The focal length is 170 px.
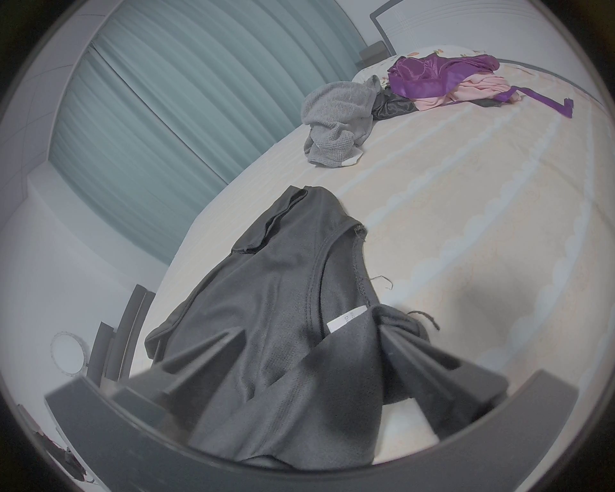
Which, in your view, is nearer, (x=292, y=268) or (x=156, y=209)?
(x=292, y=268)

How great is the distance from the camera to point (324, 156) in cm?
26.4

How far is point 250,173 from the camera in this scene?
79.4 centimetres

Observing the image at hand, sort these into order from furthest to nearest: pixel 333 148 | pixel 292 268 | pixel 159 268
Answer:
pixel 159 268
pixel 333 148
pixel 292 268

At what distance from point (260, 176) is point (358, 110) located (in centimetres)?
41.7

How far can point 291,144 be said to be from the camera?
630mm

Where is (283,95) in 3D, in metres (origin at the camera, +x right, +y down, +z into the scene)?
(-0.180, -1.159, 0.998)

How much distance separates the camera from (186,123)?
38.20 inches

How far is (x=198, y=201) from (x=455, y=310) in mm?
1881

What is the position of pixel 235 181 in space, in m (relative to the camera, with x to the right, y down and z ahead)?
(-0.440, -0.400, 0.943)

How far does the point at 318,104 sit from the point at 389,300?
0.363 metres

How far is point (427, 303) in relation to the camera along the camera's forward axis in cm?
9.4

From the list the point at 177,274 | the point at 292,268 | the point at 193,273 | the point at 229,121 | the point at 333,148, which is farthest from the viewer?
the point at 229,121

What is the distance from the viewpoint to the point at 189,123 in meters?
0.977

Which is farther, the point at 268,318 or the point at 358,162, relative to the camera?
the point at 358,162

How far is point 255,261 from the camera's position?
221mm

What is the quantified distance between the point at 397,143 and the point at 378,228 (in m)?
0.171

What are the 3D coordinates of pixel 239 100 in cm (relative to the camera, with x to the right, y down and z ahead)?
(-51.5, -111.7, 96.0)

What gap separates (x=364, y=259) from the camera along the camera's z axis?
14.1 cm

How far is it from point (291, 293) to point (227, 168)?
1.531 m

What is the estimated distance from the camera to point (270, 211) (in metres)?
0.273

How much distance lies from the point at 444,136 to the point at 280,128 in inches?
53.31

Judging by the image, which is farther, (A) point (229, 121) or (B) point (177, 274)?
(A) point (229, 121)
